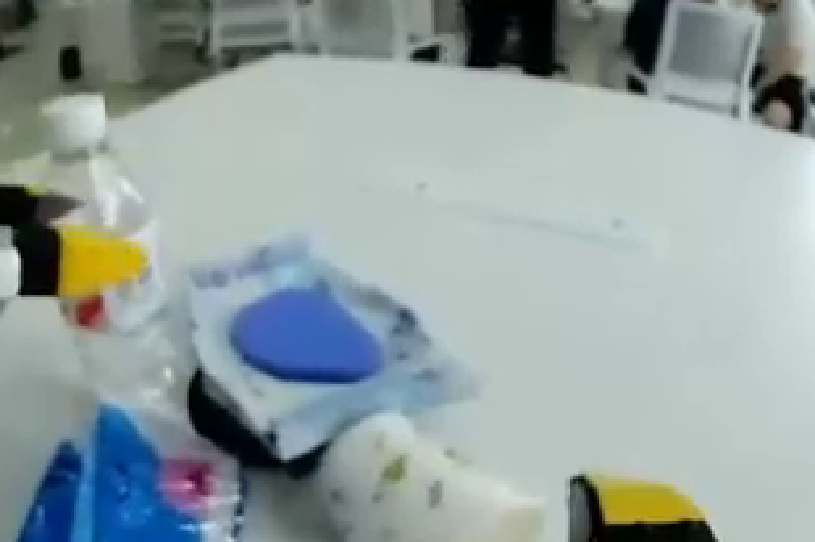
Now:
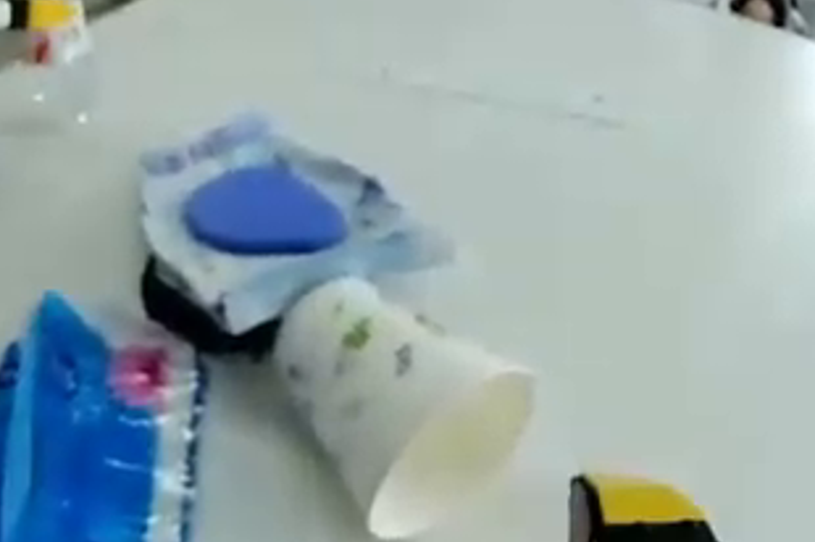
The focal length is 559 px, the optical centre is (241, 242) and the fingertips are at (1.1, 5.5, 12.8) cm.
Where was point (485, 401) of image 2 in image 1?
[502, 530]
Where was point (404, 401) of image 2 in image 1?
[433, 531]
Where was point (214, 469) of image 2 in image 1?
out of view
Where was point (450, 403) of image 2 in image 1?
[473, 533]
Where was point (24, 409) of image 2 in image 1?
[85, 516]
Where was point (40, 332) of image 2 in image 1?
[99, 442]
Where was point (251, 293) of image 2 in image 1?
[298, 422]
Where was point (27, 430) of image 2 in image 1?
[87, 535]
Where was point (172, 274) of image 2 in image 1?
[221, 393]
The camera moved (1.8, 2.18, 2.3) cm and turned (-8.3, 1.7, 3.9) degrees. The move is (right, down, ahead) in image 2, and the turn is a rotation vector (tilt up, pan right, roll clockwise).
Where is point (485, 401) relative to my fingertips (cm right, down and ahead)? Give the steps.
Same point in image 1: (502, 530)
Lens distortion: too large to triangulate
Estimated depth ≈ 15.2 cm
Right of the camera ≈ 7.3 cm
Down from the camera ≈ 4.8 cm
From the fingertips = (right, down, depth) − fingertips = (7.3, 4.8, 15.2) − (1.1, 5.5, 12.8) = (6.2, -0.7, 2.4) cm
Would closing now pinch that exact spot? no
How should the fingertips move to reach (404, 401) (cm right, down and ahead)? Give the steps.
Same point in image 1: (433, 531)
Lens distortion: too large to triangulate
Estimated depth ≈ 15.0 cm
Right of the camera ≈ 4.6 cm
Down from the camera ≈ 4.5 cm
From the fingertips = (right, down, depth) − fingertips = (4.6, 4.5, 15.0) − (1.1, 5.5, 12.8) = (3.5, -1.0, 2.2) cm
Would closing now pinch that exact spot? no
